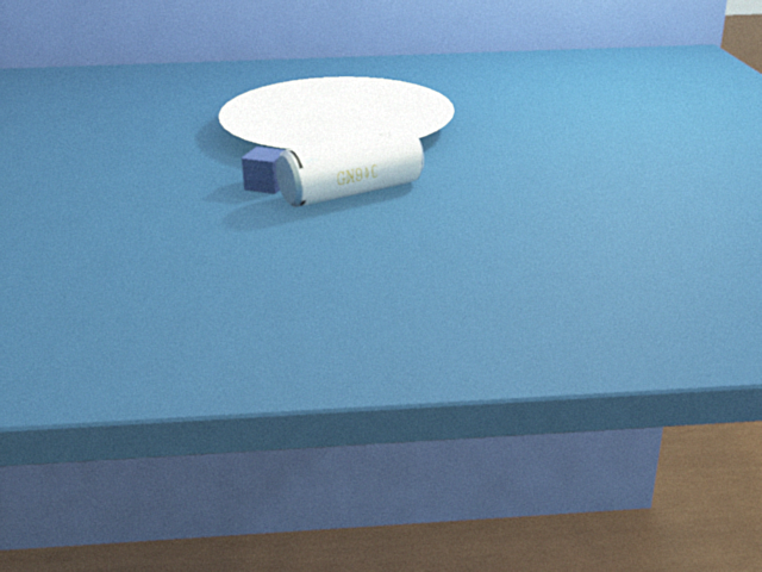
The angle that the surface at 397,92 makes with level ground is 21°.
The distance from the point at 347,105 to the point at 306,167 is 311 millimeters.
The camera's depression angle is 28°.
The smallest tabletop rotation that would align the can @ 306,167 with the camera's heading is 62°.
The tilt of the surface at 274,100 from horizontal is 21°.
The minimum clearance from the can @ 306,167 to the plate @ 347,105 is 18 millimeters.
